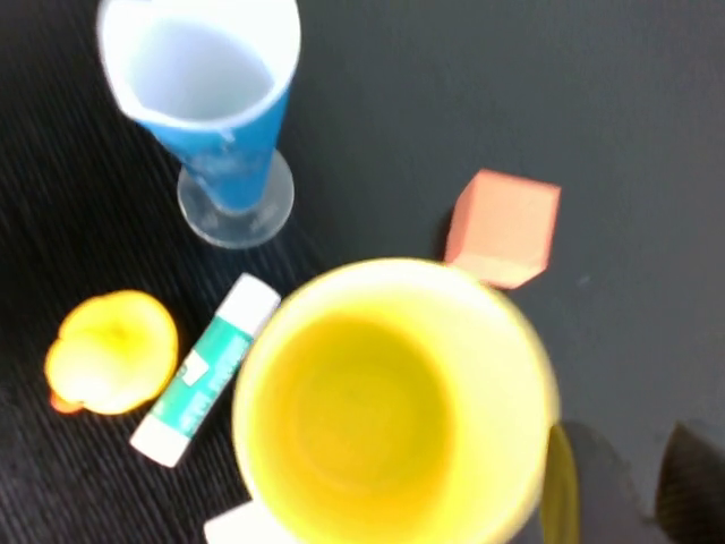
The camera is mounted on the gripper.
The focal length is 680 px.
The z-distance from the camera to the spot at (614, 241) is 14 in.
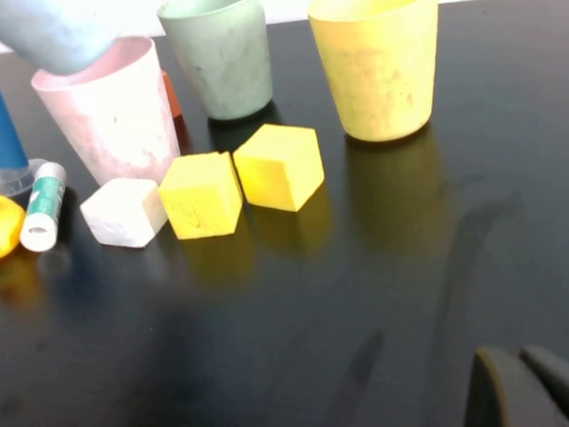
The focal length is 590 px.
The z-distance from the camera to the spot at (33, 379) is 11 in.
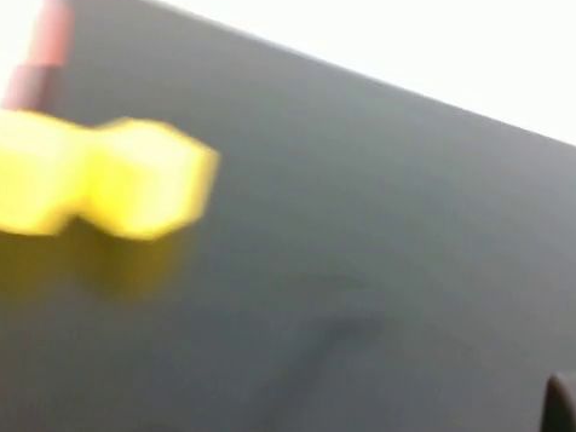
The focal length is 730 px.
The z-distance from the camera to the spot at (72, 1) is 20 in.
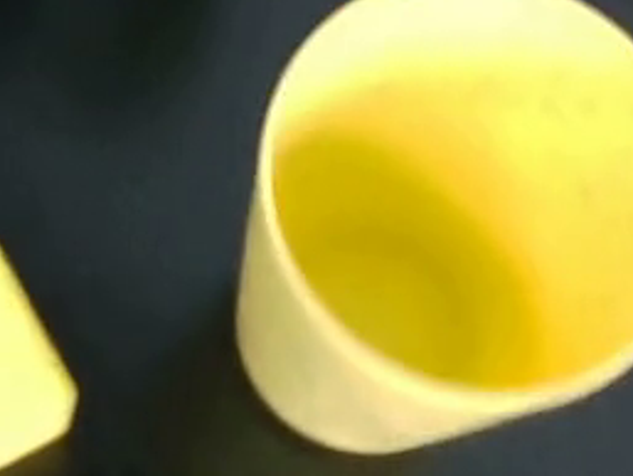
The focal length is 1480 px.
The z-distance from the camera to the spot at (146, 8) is 14 in.
